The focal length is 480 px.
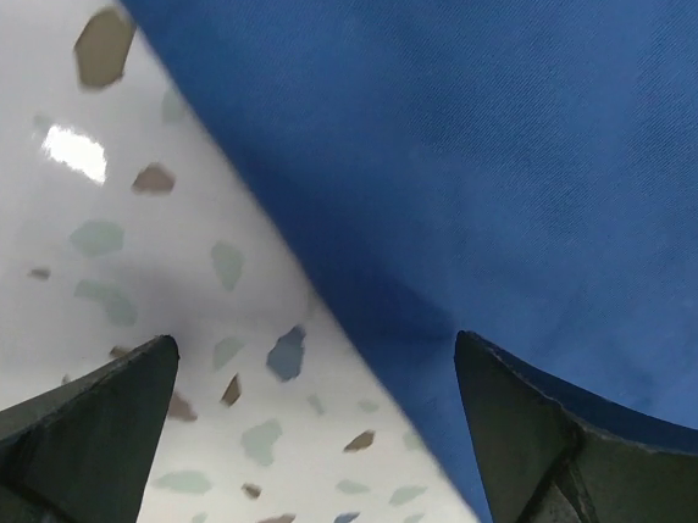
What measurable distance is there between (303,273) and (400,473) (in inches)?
3.79

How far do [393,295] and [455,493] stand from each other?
10.1 centimetres

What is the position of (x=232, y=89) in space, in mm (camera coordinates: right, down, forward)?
(-30, -45, 124)

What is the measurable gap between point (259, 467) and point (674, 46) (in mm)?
192

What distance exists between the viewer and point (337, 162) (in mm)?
135

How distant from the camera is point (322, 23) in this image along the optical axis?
12.1cm

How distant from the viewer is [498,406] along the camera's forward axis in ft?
0.363

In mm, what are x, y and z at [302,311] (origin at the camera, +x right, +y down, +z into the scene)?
(-15, 16, 153)

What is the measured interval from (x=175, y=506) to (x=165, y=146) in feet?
0.432

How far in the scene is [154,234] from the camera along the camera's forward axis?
13.5cm

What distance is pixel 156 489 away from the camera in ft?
0.556

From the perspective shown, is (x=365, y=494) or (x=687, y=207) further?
(x=365, y=494)

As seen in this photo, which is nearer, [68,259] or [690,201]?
[68,259]

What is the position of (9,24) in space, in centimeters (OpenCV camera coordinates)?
(-8.0, -5.6, 11.0)

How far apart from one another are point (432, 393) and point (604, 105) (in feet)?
0.359

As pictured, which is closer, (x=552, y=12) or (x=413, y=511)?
(x=552, y=12)

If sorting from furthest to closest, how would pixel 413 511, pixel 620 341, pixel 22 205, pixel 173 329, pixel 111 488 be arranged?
pixel 413 511, pixel 620 341, pixel 173 329, pixel 22 205, pixel 111 488

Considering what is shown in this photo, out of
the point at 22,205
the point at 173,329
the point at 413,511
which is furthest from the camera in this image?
the point at 413,511

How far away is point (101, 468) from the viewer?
3.91 inches

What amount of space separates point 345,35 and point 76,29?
66mm

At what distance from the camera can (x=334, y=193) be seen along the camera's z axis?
0.455ft

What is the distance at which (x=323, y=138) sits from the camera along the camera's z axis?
5.18 inches

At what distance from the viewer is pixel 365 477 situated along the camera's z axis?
18.6cm
